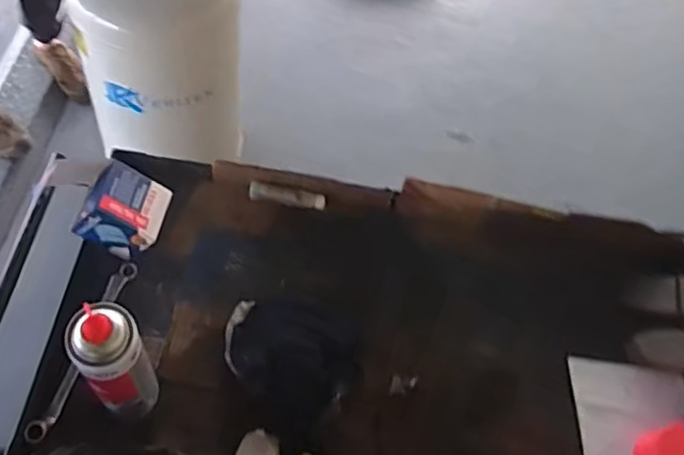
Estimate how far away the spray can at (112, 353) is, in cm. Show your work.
Endpoints: (87, 303), (133, 418)
True size ≈ 12.7 cm
Size in the image = √((133 - 87)² + (418 - 303)²) = 124 px
Focal length ≈ 640 px
Depth = focal length · true size / size in the image = 640 · 12.7 / 124 = 65.5 cm
